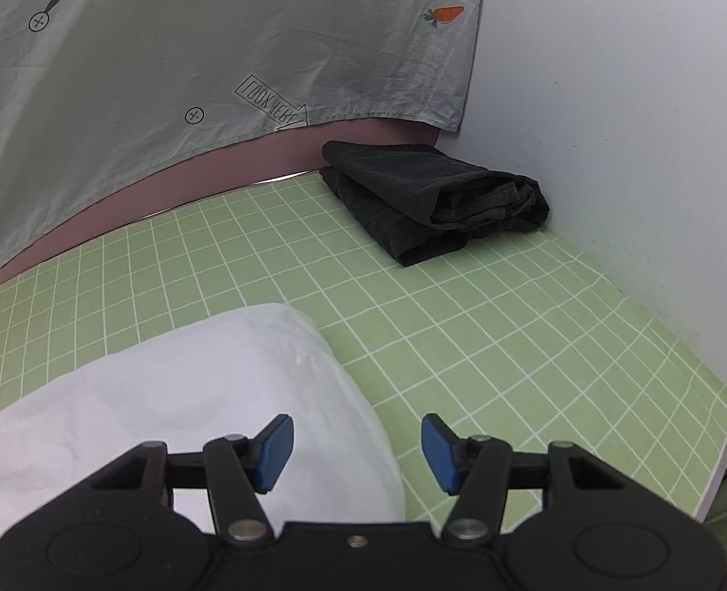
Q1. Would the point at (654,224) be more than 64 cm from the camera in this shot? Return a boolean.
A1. False

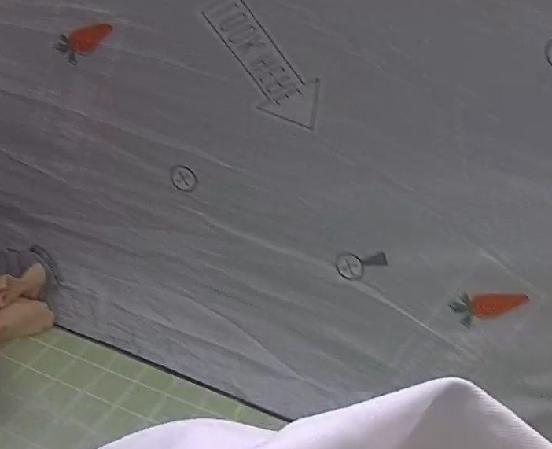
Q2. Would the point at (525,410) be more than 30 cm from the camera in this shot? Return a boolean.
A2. True

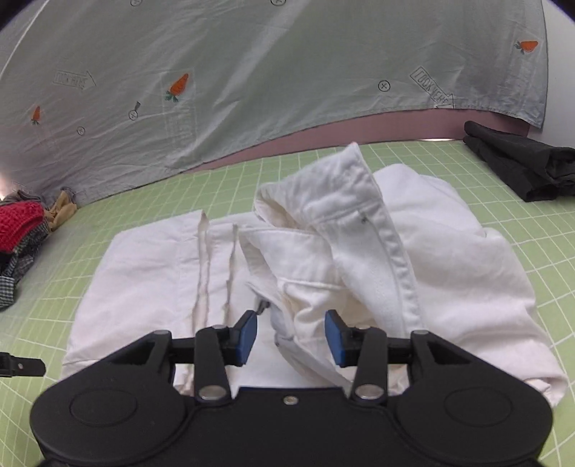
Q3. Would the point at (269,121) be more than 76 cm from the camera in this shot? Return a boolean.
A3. False

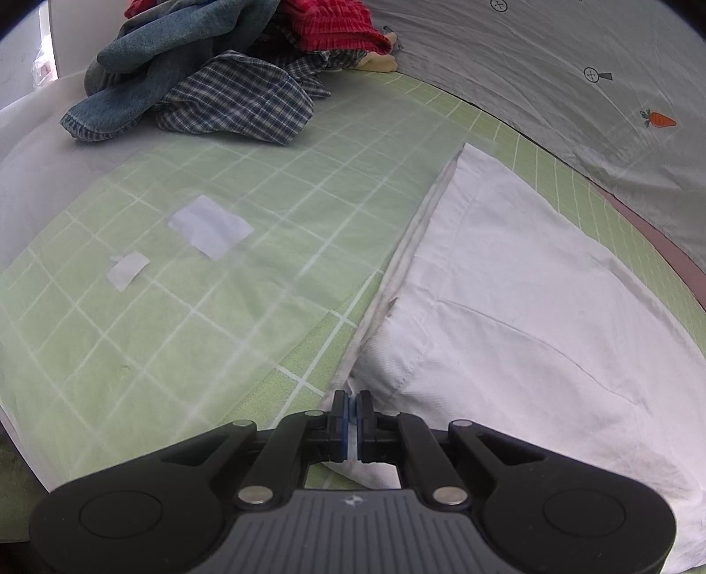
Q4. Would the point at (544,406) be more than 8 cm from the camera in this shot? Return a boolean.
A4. True

